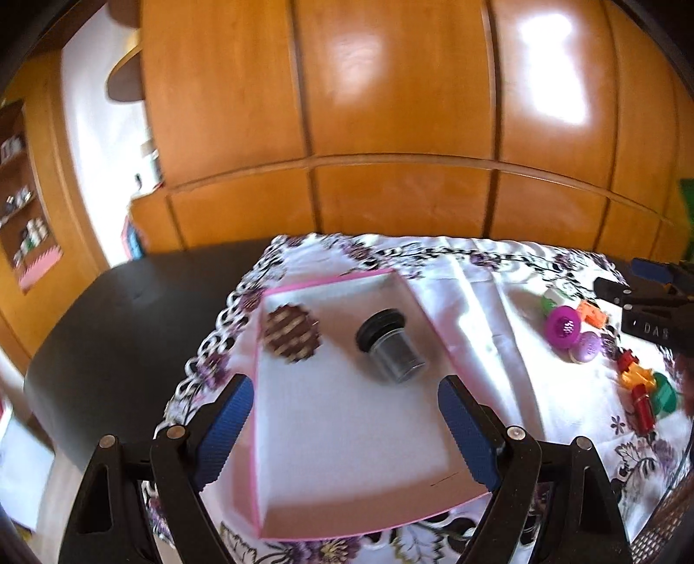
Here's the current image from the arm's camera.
In the depth comparison of point column 438, row 254 and point column 201, row 371, the closer one is point column 201, row 371.
Along the camera's viewing axis, point column 375, row 339 is 258 mm out.
Seen from the camera, point column 470, row 257 lies at a depth of 440 mm.
